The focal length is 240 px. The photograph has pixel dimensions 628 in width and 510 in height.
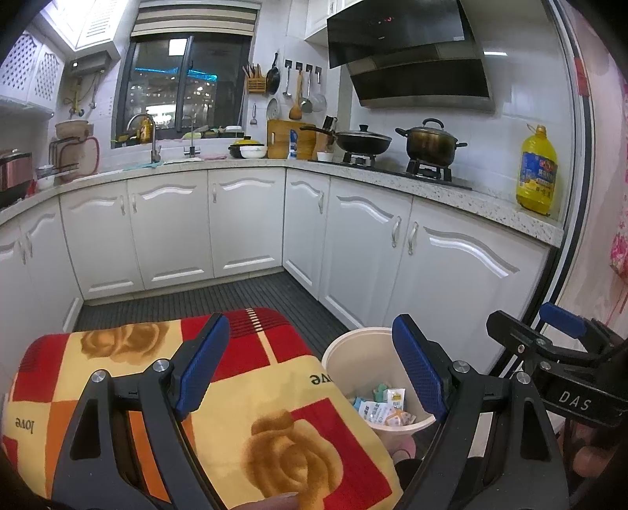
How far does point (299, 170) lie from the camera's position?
1251mm

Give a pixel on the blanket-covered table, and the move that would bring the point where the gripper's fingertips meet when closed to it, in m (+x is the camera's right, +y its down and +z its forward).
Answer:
(275, 377), offset (-0.049, 0.132, 0.172)

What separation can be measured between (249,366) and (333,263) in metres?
0.84

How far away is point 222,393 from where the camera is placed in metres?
0.27

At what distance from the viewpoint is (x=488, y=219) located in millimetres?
481

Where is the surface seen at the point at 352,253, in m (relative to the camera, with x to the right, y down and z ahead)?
(0.172, -0.014, 0.984)

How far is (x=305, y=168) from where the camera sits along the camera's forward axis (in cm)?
116.4

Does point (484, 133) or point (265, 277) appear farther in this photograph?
point (265, 277)

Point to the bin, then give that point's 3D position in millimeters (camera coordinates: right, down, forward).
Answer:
(353, 353), at (98, 220, 511)

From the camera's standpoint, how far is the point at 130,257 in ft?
3.56

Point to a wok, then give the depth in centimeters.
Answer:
(363, 141), 111.6 centimeters

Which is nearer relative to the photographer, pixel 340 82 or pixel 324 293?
pixel 324 293

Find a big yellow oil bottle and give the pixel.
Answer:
(538, 172)

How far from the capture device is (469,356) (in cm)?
55.9

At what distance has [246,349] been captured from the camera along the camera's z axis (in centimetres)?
34.7

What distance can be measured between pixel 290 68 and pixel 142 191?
4.283ft

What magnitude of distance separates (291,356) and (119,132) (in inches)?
77.96

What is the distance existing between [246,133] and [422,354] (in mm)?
1938

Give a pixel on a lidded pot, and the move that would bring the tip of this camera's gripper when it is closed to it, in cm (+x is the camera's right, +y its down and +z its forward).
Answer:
(430, 143), offset (46.9, -47.8, 65.9)

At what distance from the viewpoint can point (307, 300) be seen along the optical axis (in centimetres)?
137.1

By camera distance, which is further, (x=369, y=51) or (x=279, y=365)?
(x=369, y=51)

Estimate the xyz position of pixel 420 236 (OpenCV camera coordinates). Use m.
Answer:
(0.335, -0.062, 0.683)
